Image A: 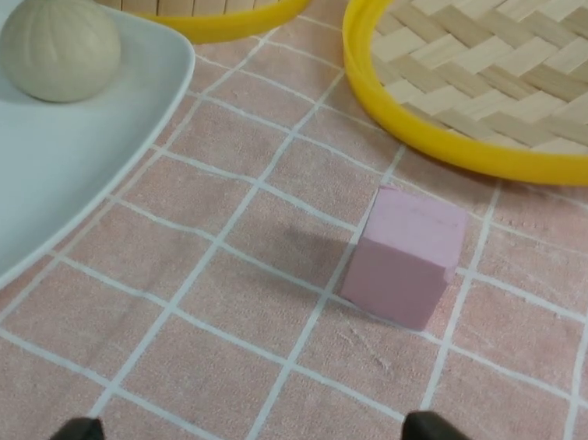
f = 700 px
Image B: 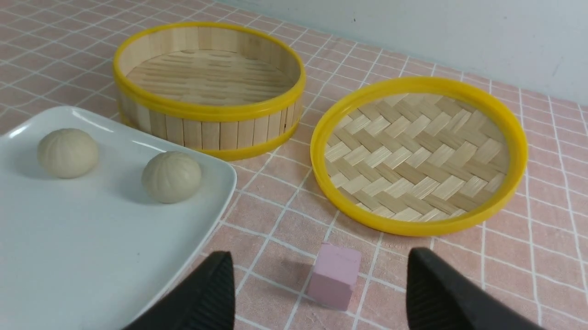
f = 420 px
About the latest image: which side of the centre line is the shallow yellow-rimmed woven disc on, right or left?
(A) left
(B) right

B

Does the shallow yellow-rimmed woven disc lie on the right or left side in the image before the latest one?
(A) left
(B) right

B

